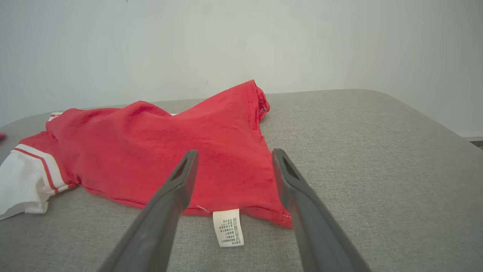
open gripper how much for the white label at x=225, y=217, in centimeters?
I'd estimate 2.4 cm.
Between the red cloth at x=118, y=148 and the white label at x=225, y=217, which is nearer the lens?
Closer: the white label
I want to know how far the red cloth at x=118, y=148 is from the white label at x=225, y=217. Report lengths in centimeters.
My estimate is 16.7 cm.
